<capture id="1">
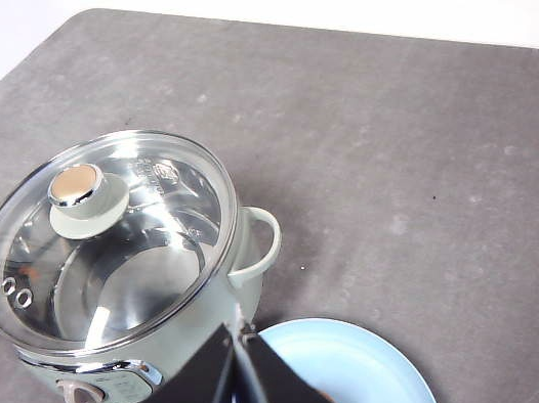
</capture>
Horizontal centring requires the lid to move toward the right.
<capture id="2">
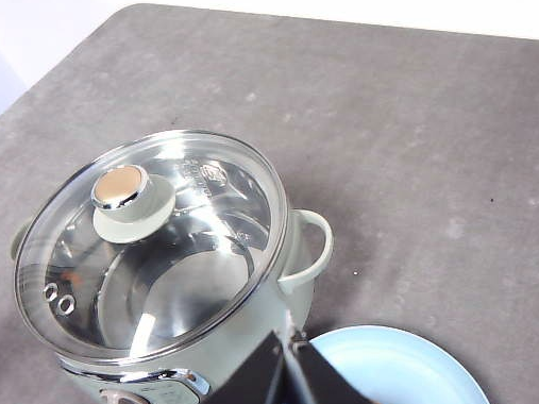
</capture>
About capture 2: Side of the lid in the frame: left.
